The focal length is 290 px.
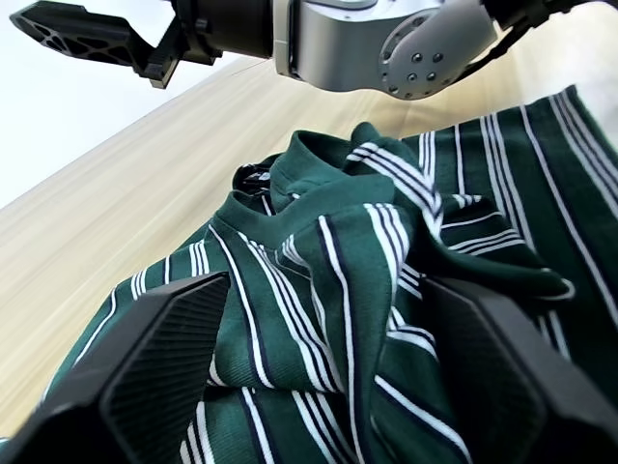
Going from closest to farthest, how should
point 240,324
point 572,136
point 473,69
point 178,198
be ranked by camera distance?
point 240,324
point 572,136
point 473,69
point 178,198

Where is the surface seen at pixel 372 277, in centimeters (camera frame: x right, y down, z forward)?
(1.6, 0.7, 8.1)

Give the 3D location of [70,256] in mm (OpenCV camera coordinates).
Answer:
(-243, 5, 292)

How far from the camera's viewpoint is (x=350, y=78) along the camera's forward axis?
189 millimetres

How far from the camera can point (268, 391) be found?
9.7 cm

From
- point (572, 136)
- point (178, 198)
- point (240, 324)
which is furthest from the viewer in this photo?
point (178, 198)

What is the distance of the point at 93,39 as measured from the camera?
0.155 meters

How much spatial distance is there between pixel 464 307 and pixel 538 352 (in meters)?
0.017

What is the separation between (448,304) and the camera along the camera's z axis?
7.5 centimetres

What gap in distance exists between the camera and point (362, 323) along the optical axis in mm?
78

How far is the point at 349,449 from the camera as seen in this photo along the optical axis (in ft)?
0.262

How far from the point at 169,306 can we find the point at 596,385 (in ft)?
0.380

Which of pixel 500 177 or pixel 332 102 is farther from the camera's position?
pixel 332 102

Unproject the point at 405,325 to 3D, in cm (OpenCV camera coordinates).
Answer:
(2.9, 2.4, 9.4)

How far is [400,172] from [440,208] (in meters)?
0.021

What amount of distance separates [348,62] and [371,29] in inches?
0.84

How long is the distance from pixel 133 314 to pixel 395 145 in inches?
4.36

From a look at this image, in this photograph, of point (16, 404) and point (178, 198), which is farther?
point (178, 198)

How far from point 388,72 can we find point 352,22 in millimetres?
38

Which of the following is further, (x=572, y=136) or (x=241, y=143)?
(x=241, y=143)

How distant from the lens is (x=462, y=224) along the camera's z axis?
0.135m

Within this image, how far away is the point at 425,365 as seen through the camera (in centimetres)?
8.4

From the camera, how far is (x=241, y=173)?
183 millimetres
